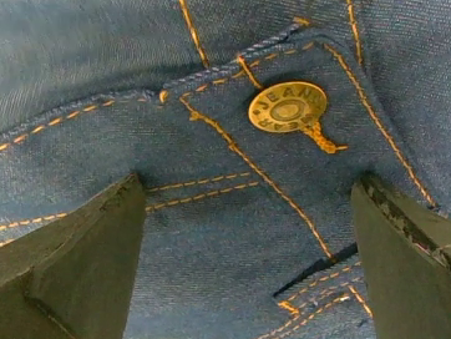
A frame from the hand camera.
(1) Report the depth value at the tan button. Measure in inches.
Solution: 5.1 inches.
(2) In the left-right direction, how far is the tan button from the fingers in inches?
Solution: Right 0.4 inches.
